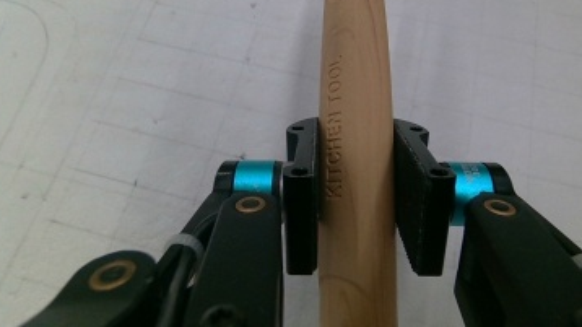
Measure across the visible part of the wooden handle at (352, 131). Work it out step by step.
Real span: about 1.7 cm
Edge pixels: (321, 131), (392, 131)
Span in the image = 392 - 321 = 71 px
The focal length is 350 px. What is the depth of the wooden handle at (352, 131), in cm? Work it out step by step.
Depth = focal length * real span / span in the image = 350 * 1.7 / 71 = 8.4 cm
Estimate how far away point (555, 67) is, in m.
0.148
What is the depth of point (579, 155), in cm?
13.6
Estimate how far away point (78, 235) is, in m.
0.124
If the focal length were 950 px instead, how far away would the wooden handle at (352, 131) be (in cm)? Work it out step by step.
Depth = focal length * real span / span in the image = 950 * 1.7 / 71 = 22.7 cm
